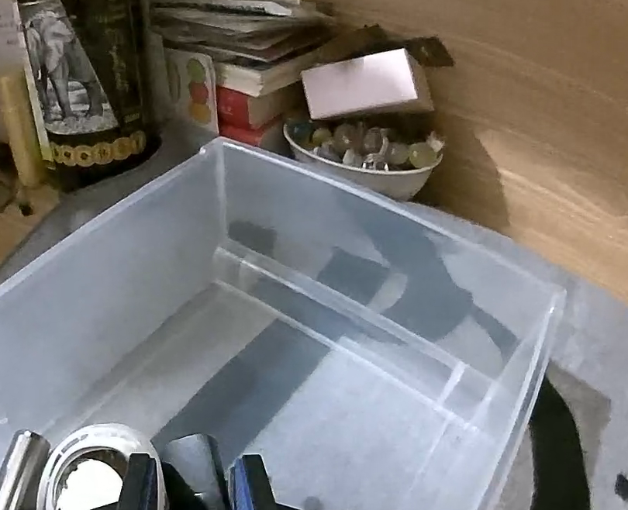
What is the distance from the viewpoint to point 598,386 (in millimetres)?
228

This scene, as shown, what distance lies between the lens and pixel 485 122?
1.087ft

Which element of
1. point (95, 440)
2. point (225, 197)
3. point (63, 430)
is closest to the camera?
point (95, 440)

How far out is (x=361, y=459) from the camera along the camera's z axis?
0.593ft

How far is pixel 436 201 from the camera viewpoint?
0.381m

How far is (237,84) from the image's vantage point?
11.36 inches

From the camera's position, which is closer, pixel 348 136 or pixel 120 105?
pixel 120 105

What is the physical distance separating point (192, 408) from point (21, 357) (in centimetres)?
7.4

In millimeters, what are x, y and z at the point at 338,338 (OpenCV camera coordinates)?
(12, 39, 227)

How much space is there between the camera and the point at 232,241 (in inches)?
9.55

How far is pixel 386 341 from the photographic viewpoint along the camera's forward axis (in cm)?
22.0

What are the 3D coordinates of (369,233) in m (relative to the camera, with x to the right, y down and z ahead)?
(0.023, -0.009, 0.198)

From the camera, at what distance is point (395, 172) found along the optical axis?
0.949 feet

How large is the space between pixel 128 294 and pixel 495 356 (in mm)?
157

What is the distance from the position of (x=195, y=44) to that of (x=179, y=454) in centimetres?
25.1

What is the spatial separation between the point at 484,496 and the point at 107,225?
15.2cm

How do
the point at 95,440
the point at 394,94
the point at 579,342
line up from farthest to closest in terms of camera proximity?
the point at 394,94, the point at 579,342, the point at 95,440

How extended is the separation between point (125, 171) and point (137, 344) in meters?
0.119

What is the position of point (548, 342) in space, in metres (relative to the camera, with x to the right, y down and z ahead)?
(0.081, 0.024, 0.146)

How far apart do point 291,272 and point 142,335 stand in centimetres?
7.8

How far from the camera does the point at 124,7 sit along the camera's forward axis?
22.6cm

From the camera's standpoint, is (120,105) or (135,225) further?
(120,105)

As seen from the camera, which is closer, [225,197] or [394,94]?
[225,197]
